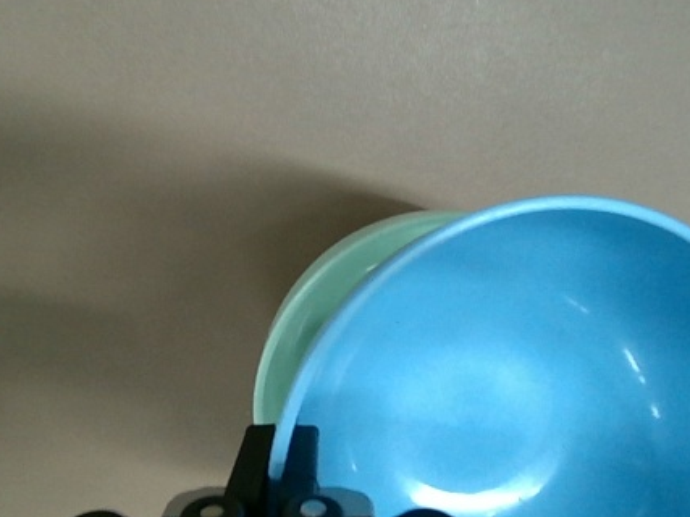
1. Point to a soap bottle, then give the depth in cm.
soap bottle not visible
